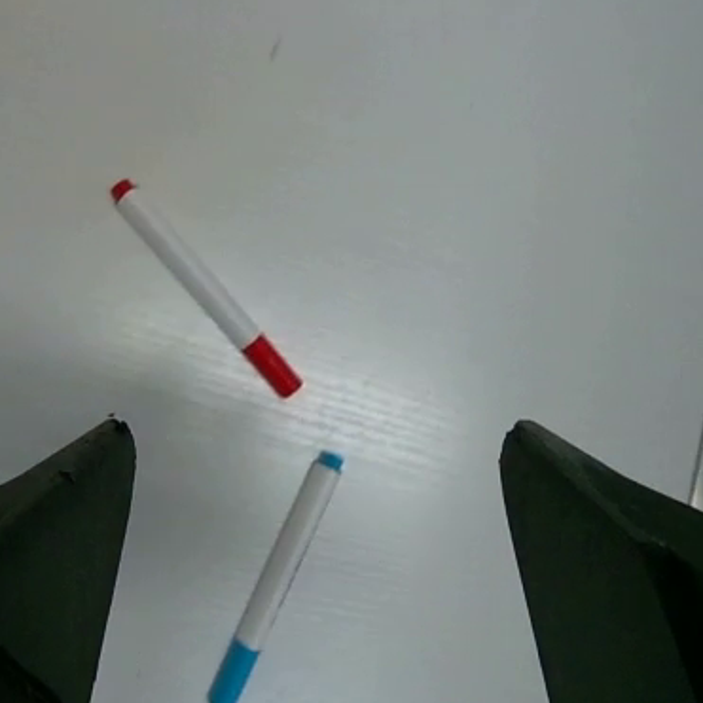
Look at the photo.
the blue cap located at (x=239, y=658) sideways correction (cm) = left 3.8
forward gap from the fingertips along the approach axis to the blue cap located at (x=239, y=658) (cm) = 2.4
